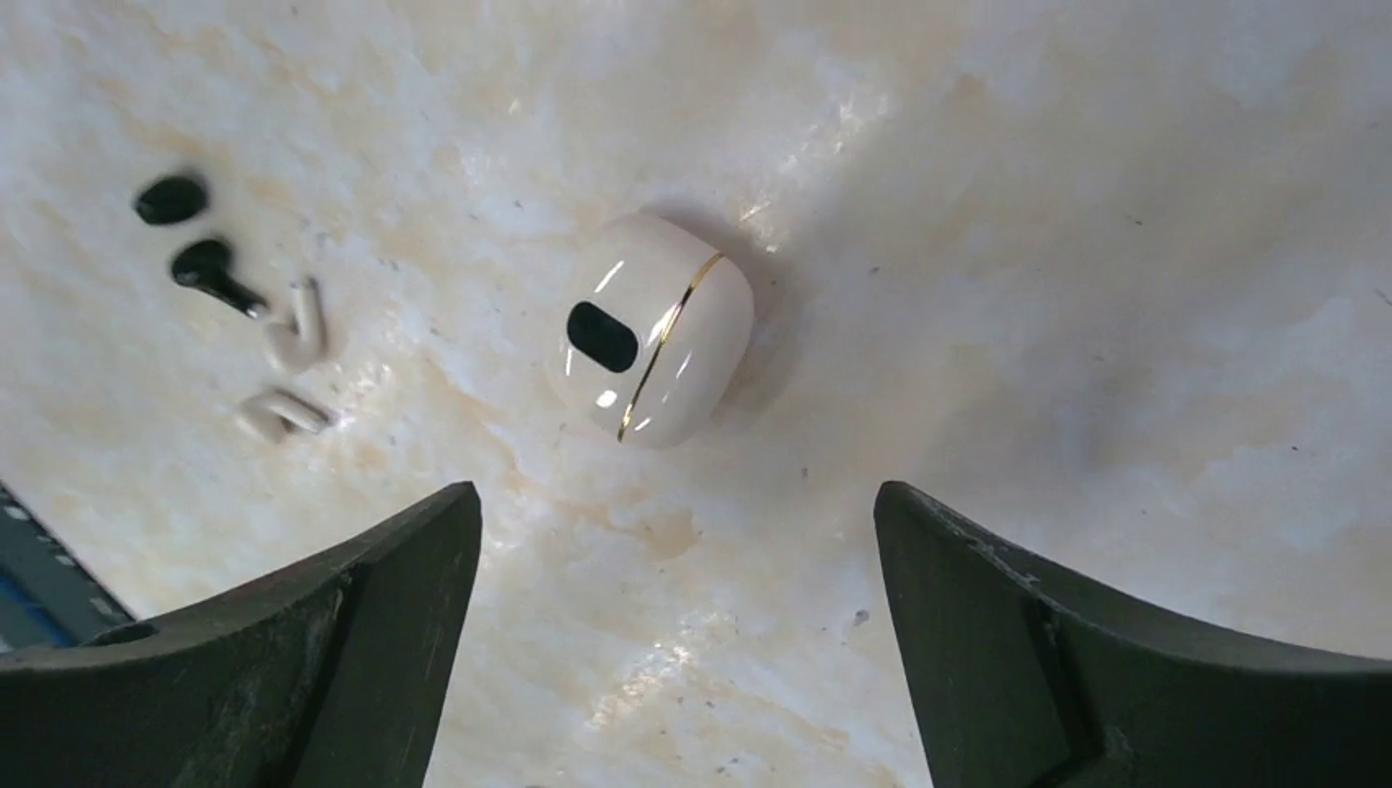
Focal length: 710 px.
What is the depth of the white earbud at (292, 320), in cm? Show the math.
Actual span: about 2.9 cm
Opposite edges: (290, 284), (297, 374)
Apparent span = sqrt((297 - 290)^2 + (374 - 284)^2) = 90 px
Distance = focal length * actual span / apparent span = 710 * 2.9 / 90 = 22.9 cm
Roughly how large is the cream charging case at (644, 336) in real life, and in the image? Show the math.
Actual span: about 5.2 cm
Opposite edges: (600, 427), (694, 237)
Apparent span = sqrt((694 - 600)^2 + (427 - 237)^2) = 212 px
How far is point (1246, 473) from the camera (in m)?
0.14
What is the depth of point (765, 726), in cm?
21.8
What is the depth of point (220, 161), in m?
0.22
